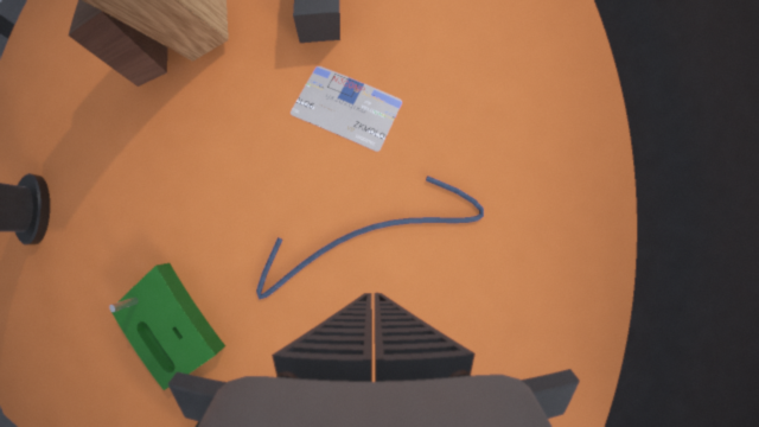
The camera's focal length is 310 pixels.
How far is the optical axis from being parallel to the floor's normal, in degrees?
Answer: 6
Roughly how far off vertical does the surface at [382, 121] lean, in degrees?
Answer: 90
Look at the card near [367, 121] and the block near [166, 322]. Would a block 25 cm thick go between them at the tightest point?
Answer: no
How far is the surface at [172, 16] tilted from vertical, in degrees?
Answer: 0
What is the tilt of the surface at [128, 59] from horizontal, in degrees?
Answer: 90
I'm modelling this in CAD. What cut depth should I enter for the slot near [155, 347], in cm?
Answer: 1
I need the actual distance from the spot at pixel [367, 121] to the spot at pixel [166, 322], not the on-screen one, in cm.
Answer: 25
